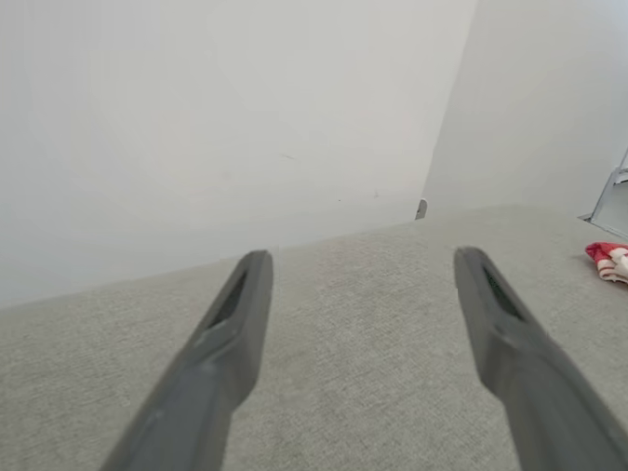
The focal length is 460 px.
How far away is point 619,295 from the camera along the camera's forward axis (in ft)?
1.207

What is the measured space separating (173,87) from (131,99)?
0.038 meters

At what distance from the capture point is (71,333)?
10.05 inches

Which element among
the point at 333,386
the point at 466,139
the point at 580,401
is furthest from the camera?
the point at 466,139

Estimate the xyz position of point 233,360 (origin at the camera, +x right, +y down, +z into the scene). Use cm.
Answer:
(-1.3, 2.1, 7.9)

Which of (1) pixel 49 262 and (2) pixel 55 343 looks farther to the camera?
(1) pixel 49 262

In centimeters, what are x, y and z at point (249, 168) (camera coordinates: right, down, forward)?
(-6.9, -7.3, 51.2)

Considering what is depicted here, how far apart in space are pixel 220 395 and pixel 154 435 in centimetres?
1.3

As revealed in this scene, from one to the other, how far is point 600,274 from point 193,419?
16.95 inches

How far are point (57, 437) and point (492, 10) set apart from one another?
0.760 m

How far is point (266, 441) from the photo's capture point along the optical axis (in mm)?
202

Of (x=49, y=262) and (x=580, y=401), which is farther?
(x=49, y=262)

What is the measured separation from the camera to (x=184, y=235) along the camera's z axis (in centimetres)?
50.5

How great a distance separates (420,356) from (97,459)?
0.539ft

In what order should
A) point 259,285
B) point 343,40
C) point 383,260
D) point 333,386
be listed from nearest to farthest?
1. point 259,285
2. point 333,386
3. point 383,260
4. point 343,40

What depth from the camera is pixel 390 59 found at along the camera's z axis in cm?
55.3

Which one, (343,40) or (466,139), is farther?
(466,139)

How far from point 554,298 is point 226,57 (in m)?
0.362

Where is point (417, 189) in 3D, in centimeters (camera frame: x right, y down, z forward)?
(16.5, -7.3, 70.9)

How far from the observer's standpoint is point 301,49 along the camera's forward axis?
1.567ft

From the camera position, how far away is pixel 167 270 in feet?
1.673

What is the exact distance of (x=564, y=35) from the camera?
82.1cm

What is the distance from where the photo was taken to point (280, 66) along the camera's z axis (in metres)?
0.474
